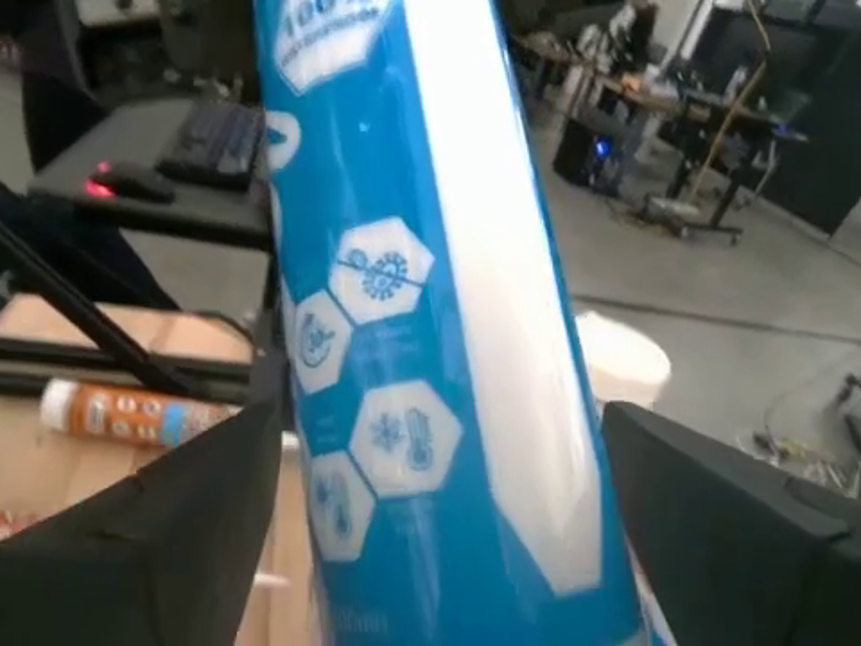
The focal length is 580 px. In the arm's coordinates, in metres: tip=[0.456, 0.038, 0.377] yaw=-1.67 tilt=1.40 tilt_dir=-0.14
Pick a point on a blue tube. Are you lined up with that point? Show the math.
Blue tube: at (469, 541)
Spot straight below the gripper: (445, 423)
Error right in the image: about 0.002 m
Error up in the image: about -0.026 m
Image right, in the arm's axes = (cos(yaw), sin(yaw)) = (cos(-1.67), sin(-1.67)) = (-0.099, -0.995)
Image up, in the arm's axes = (-sin(yaw), cos(yaw)) = (0.995, -0.099)
Move = error right * image right + error up * image up = 0.002 * (-0.099, -0.995) + (-0.026) * (0.995, -0.099) = (-0.026, 0.001) m
Target = tip + move = (0.456, 0.038) + (-0.026, 0.001) = (0.430, 0.039) m
Distance to move = sqrt((-0.026)^2 + 0.001^2) = 0.026 m
Lined up (within 0.02 m)? 0.026 >= 0.02, so no
